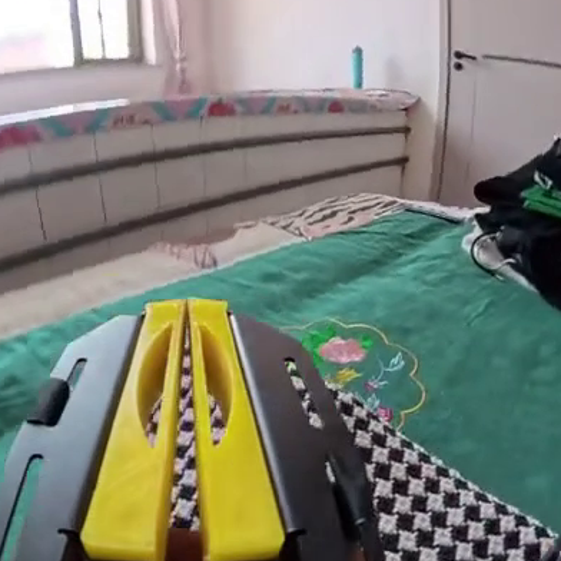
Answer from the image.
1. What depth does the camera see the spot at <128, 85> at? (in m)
3.60 m
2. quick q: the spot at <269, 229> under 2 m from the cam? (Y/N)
Y
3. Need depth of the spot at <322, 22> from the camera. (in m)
3.21 m
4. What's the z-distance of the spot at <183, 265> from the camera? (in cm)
101 cm
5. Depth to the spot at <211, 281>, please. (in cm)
88 cm
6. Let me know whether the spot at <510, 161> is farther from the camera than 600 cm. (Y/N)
N
